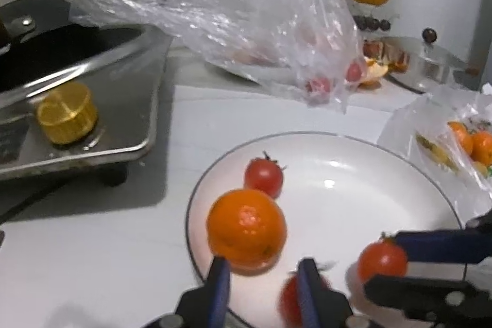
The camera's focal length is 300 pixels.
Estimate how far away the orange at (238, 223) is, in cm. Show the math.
Actual size: about 4.3 cm
Endpoints: (213, 205), (280, 252)
Size in the image = sqrt((280 - 213)^2 + (252 - 205)^2) = 82 px
Distance from the camera = focal length * actual size / size in the image = 300 * 4.3 / 82 = 15.7 cm
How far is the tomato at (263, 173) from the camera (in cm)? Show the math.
Actual size: about 2.7 cm
Endpoints: (246, 167), (283, 180)
Size in the image = sqrt((283 - 246)^2 + (180 - 167)^2) = 39 px
Distance from the camera = focal length * actual size / size in the image = 300 * 2.7 / 39 = 20.8 cm
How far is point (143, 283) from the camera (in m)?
0.167
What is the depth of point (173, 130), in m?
0.300
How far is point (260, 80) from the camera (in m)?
0.365
